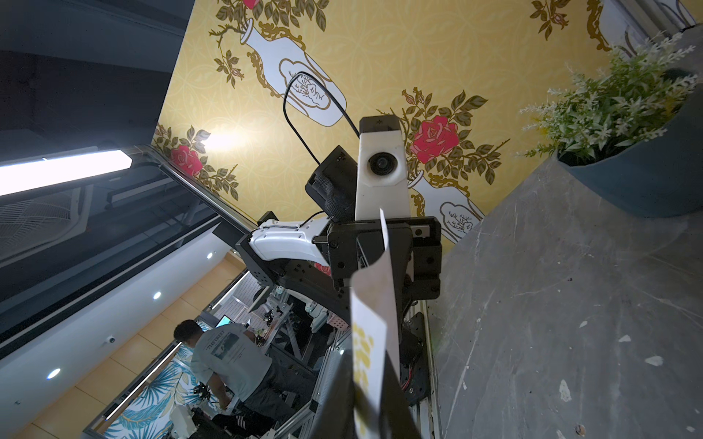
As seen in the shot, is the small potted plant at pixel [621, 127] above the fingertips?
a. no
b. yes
b
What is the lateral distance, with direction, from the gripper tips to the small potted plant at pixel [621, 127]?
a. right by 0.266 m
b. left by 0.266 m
a
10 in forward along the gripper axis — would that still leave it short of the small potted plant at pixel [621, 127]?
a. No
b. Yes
a
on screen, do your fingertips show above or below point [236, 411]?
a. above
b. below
a
